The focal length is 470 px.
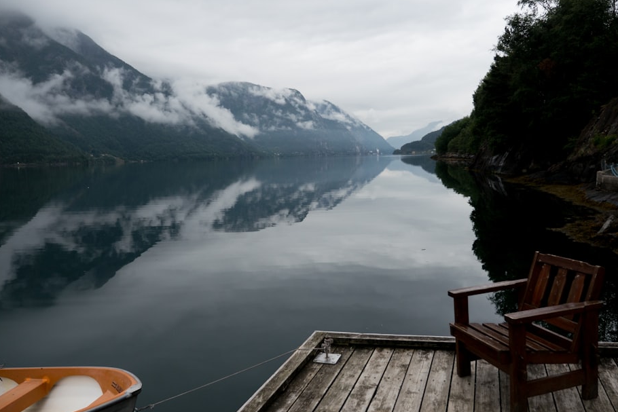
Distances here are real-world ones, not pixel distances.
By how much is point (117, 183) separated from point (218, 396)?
68299mm

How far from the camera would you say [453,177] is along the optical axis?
61.6 meters

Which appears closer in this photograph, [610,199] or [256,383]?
[256,383]

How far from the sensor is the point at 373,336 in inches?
262

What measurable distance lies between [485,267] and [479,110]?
5291 cm

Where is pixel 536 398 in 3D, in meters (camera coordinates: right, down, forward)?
(2.41, 2.04, 4.91)

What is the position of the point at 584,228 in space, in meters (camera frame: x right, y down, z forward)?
(11.17, 0.91, 18.83)

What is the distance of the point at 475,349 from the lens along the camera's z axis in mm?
5017

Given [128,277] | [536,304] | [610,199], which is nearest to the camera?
[536,304]

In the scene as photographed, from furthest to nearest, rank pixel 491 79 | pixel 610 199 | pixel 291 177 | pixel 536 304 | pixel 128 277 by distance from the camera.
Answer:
pixel 291 177 → pixel 491 79 → pixel 610 199 → pixel 128 277 → pixel 536 304

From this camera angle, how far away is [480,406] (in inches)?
187

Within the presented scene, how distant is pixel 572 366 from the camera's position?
18.3ft

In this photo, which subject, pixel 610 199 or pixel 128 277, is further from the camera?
pixel 610 199

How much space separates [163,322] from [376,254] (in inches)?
365

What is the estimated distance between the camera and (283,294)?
519 inches

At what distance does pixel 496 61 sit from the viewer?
189 feet

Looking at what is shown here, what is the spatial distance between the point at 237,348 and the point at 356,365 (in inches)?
168

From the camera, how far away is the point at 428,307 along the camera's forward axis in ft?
38.5

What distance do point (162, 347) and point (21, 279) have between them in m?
9.86

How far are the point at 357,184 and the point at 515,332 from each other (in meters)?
55.2

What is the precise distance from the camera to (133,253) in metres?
20.3

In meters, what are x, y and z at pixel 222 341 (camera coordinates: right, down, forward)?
(-1.83, 2.87, 9.89)

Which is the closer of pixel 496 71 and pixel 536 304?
pixel 536 304
